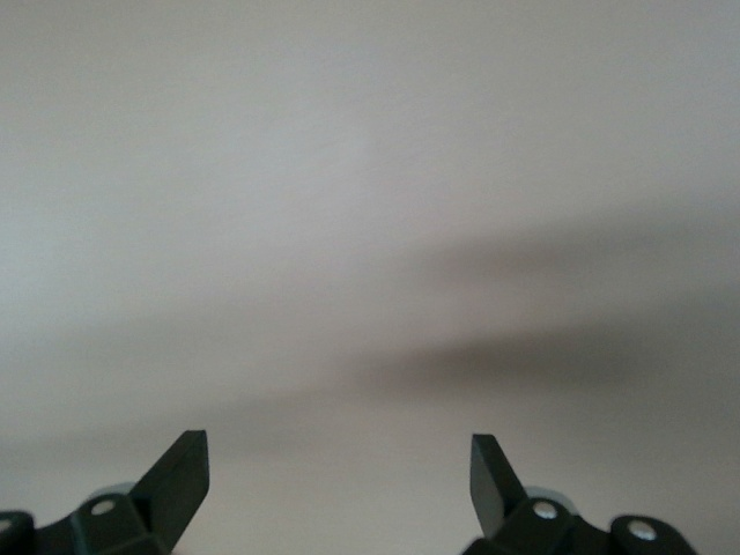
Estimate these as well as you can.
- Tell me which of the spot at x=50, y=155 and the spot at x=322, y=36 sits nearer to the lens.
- the spot at x=322, y=36
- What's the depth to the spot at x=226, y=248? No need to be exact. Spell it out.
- thirty centimetres
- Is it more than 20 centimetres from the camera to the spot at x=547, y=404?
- yes
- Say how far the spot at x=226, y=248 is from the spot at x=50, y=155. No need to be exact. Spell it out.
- fourteen centimetres
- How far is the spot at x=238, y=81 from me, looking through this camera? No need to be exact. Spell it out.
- twenty-eight centimetres
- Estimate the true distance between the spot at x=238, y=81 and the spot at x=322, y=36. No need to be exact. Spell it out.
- six centimetres
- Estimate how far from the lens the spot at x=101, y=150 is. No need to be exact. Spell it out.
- thirty-one centimetres
